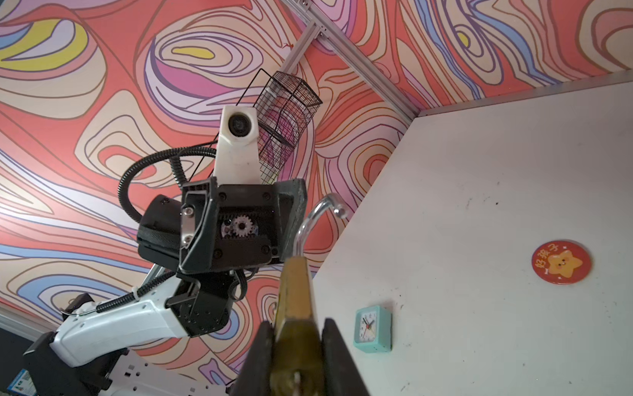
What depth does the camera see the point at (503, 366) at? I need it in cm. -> 31.6 cm
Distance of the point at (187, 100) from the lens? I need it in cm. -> 62.9 cm
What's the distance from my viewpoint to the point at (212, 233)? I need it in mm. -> 163 mm
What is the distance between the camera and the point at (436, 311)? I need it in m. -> 0.410 m
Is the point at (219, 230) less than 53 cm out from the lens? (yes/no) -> yes
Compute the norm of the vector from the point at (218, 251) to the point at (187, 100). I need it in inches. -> 22.4 in
